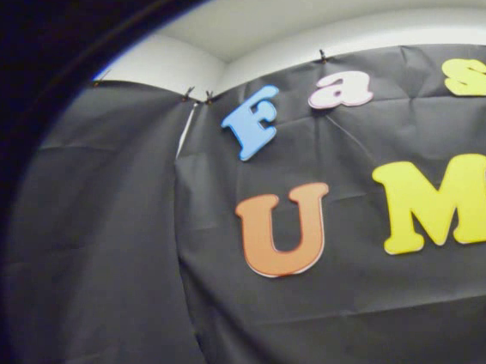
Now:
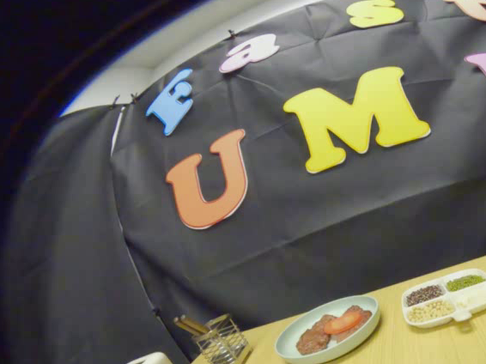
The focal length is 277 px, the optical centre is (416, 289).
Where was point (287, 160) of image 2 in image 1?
[366, 231]
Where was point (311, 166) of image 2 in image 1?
[389, 247]
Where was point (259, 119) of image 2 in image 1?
[344, 178]
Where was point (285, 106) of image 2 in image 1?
[374, 174]
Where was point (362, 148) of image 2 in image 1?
[440, 239]
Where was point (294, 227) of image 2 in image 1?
[363, 301]
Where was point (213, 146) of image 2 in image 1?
[292, 192]
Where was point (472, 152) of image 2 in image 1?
out of view
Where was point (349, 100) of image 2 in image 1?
[436, 184]
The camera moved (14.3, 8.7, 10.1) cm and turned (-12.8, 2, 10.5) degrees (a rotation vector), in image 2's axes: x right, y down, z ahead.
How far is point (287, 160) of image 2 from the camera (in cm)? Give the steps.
In image 1: (366, 231)
Lens distortion: too large to triangulate
Depth ≈ 62.0 cm
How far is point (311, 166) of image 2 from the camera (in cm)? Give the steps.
In image 1: (389, 247)
Lens distortion: too large to triangulate
Depth ≈ 63.8 cm
